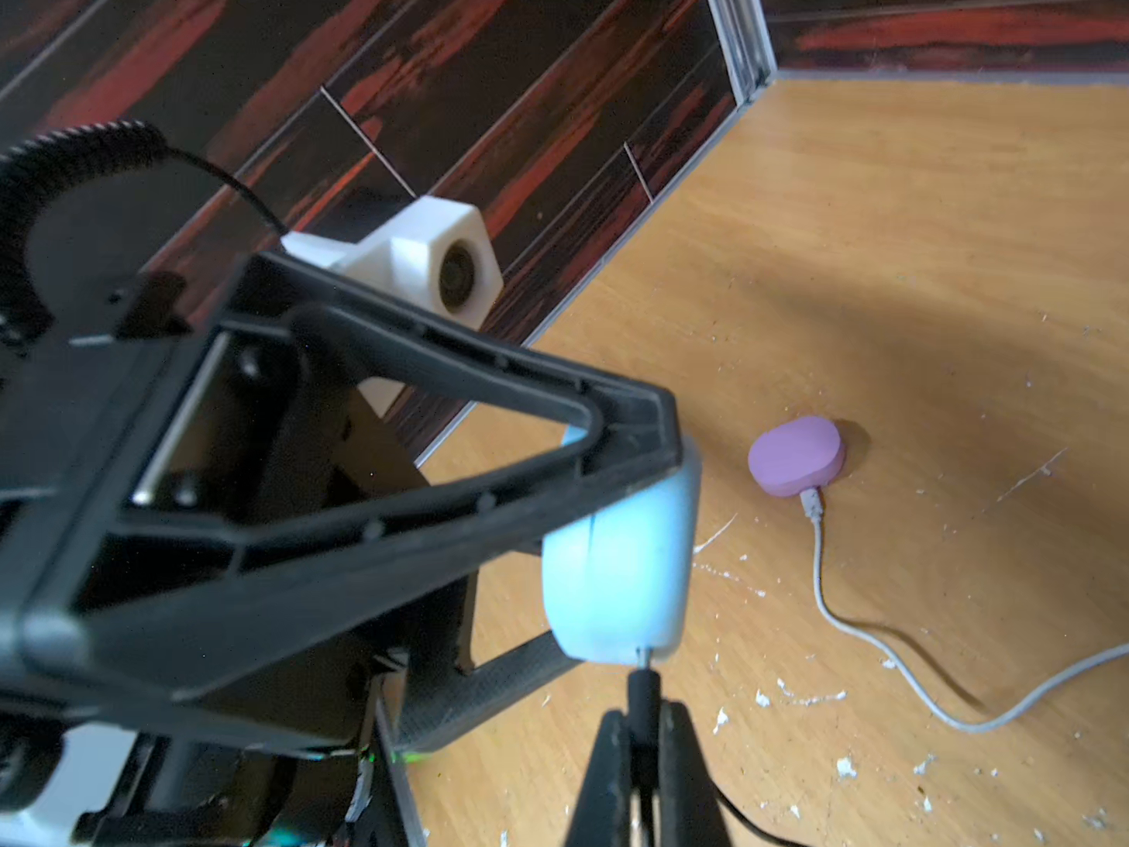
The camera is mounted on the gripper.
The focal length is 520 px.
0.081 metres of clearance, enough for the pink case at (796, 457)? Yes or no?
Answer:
Yes
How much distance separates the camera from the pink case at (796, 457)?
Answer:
I'd estimate 13.0 inches.
